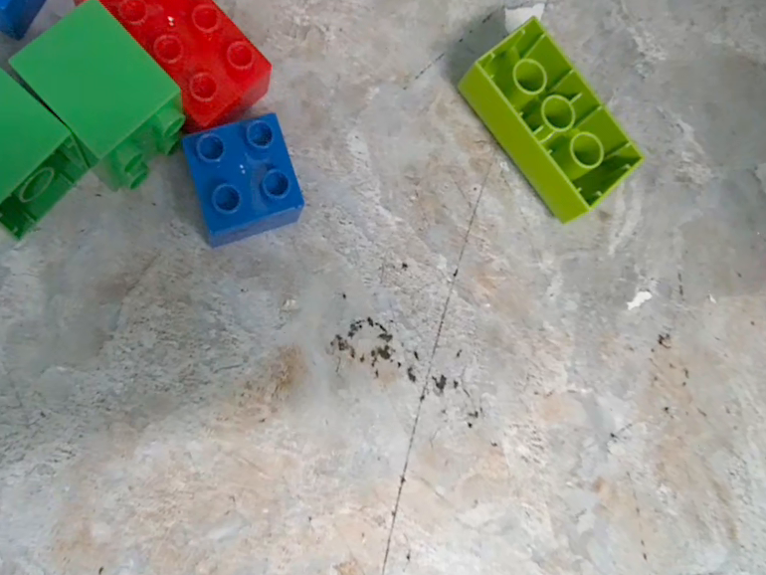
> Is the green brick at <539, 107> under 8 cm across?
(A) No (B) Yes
B
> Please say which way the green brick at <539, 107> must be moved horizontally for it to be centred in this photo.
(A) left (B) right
A
